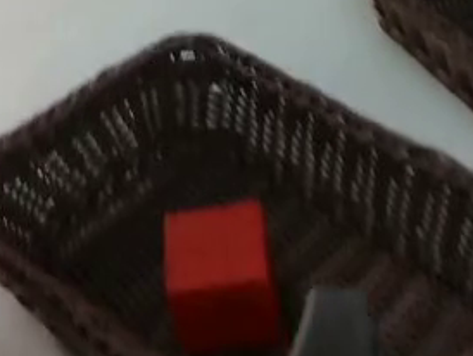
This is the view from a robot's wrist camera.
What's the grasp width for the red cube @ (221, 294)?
4.8 cm
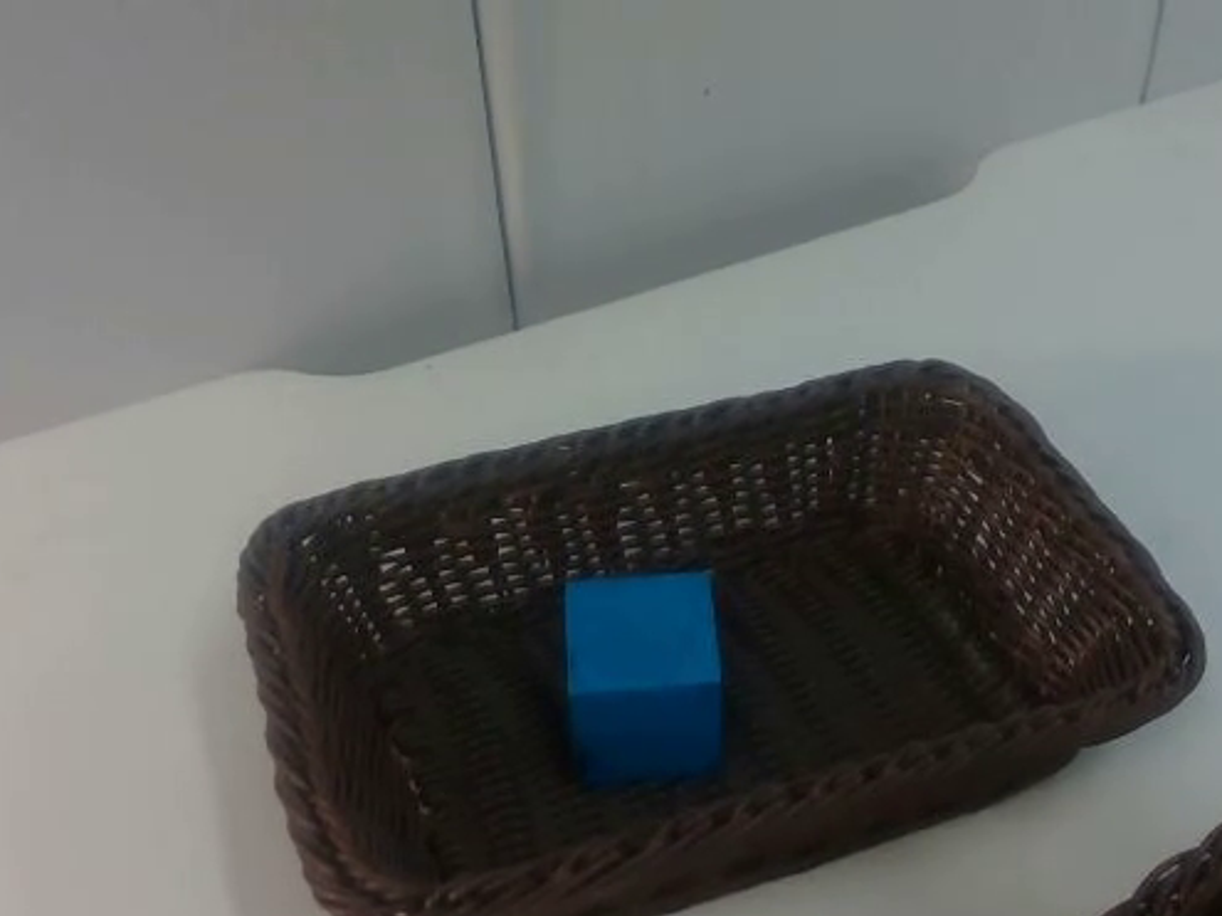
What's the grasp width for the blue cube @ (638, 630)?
4.8 cm
